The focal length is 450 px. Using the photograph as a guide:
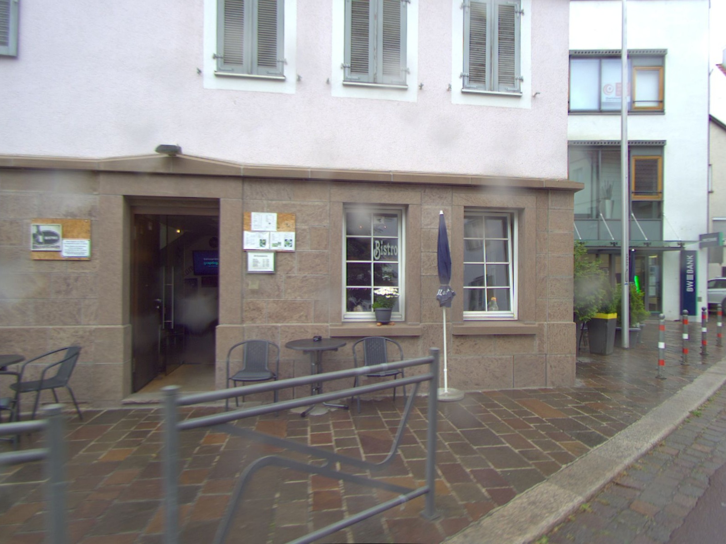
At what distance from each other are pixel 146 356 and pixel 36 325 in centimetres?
134

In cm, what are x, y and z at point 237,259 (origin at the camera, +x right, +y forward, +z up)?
(-148, 536, 13)

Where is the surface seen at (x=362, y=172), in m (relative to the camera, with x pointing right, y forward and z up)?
(0.00, 5.53, 1.19)

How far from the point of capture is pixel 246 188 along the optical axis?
538cm

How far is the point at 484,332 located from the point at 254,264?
3011mm

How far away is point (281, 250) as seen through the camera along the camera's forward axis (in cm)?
541

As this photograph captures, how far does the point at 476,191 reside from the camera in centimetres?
573

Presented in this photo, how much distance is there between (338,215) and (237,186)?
1246 mm

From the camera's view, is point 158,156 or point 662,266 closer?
point 158,156

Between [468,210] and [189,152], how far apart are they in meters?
3.61

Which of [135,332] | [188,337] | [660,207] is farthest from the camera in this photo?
[660,207]

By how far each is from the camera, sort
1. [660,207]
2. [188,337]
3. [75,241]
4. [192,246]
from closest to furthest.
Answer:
1. [75,241]
2. [188,337]
3. [192,246]
4. [660,207]

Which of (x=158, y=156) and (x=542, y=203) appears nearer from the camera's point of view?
(x=158, y=156)

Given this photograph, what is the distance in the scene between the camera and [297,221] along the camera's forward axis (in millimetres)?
5492

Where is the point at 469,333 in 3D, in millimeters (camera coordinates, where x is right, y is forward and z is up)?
(1358, 5645, -750)

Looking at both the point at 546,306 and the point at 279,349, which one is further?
the point at 546,306

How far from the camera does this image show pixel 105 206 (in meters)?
5.18

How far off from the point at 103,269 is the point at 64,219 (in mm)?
677

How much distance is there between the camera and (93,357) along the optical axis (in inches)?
200

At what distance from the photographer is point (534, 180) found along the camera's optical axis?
572cm

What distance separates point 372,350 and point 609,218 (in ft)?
45.5

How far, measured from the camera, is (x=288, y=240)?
5.40 metres

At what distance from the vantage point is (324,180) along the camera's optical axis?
5.49m
